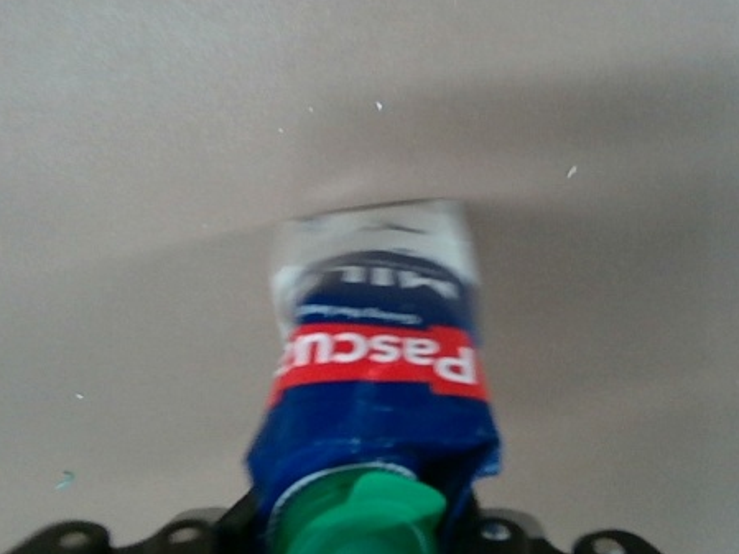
Operator: Find the depth of pixel 346,184.
Robot: 29.6cm.
Operator: What is the distance between the camera and the carton at 376,390?
Robot: 12.9cm.
Operator: From where the camera sits, does pixel 626,165 lie nearer than pixel 705,490? Yes or no?
Robot: Yes.
Operator: From the camera, how far is pixel 621,480?
Robot: 34.3cm.
Operator: How distant is pixel 346,184 from the carton at 376,390?
Robot: 18.0cm.
Operator: How far away from the viewer does pixel 397,73 sit?
Robot: 28.0cm.
Operator: How far back from the lens is pixel 560,332?
Robot: 31.6cm.
Operator: Estimate the camera's range to pixel 130,354.
Robot: 32.5cm.
